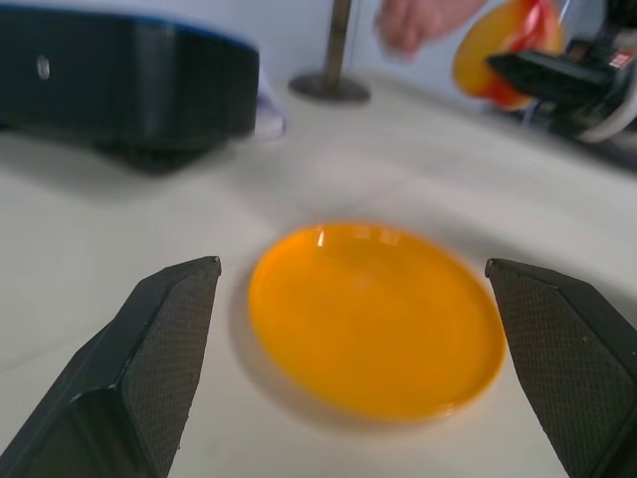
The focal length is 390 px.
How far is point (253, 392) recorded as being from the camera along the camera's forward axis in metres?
0.242

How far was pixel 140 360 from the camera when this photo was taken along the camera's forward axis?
0.062m

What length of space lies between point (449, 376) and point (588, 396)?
0.685 ft

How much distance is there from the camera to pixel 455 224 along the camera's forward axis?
0.431 meters

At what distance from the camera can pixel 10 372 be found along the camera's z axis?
0.235m

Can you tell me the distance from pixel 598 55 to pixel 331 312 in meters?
0.264

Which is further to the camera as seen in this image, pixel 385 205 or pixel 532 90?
pixel 385 205

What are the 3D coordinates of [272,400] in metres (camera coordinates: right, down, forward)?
(-0.028, 0.098, 0.239)

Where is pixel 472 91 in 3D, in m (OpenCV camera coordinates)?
(0.124, -0.121, 0.316)

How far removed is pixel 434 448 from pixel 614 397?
192 millimetres

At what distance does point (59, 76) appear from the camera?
0.347 meters

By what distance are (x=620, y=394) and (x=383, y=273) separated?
11.11 inches

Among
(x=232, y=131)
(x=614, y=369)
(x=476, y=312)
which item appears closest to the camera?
(x=614, y=369)

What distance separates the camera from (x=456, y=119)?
74.0 cm

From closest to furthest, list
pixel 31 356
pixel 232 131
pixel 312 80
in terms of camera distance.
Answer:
pixel 31 356 → pixel 232 131 → pixel 312 80

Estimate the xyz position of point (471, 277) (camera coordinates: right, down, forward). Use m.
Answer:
(0.130, 0.031, 0.334)

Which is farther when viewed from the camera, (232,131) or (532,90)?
(232,131)

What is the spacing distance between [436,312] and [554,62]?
200 millimetres

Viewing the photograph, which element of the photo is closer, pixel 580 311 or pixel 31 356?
pixel 580 311

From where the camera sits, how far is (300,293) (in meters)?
0.309

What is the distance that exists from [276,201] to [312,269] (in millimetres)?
118

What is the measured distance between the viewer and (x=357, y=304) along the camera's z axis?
1.023ft

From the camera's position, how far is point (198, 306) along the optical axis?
8.5 centimetres
